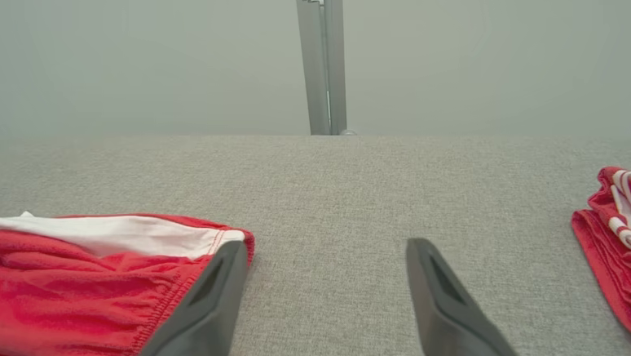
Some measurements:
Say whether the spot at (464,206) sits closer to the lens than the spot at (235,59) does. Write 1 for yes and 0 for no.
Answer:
1
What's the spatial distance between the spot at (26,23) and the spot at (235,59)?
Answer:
~16.5 inches
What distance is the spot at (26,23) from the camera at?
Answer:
~30.7 inches
